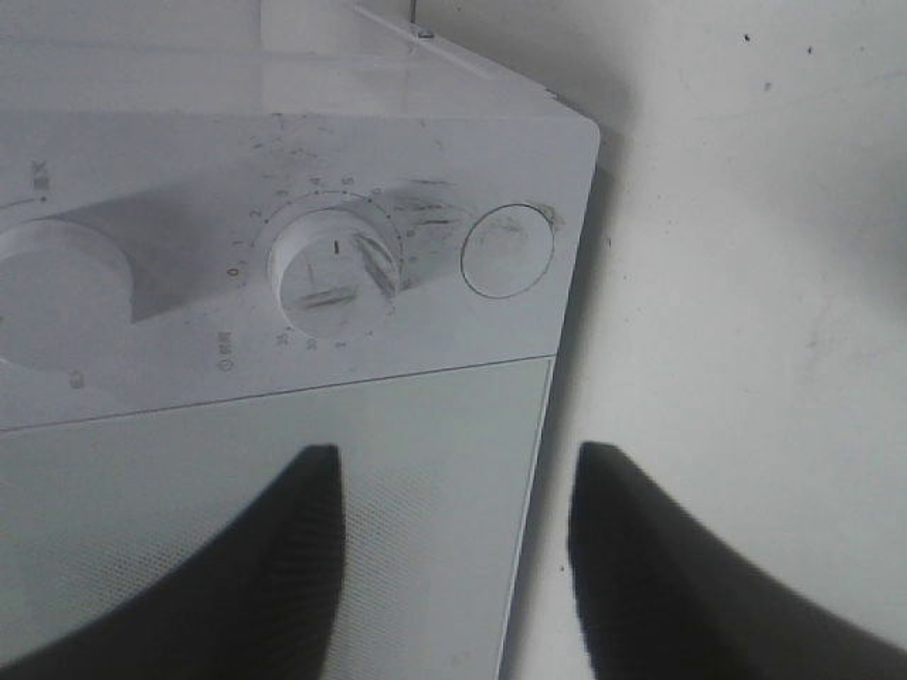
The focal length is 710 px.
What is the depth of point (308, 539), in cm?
9.5
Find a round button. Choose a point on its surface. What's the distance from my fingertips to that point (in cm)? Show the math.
Where the fingertips would meet: pixel (453, 495), depth ≈ 12.0 cm
Round button: pixel (508, 248), depth ≈ 24.7 cm
Ahead = object depth - fingertip depth = 24.7 - 12.0 = 12.7 cm
Right of the fingertips ≈ 1.9 cm
Down from the fingertips ≈ -5.3 cm
Distance = √(ahead² + right² + down²) = √(12.7² + 1.9² + (-5.3)²) = 13.9 cm
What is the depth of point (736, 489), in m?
0.21
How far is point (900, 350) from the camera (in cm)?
16.2
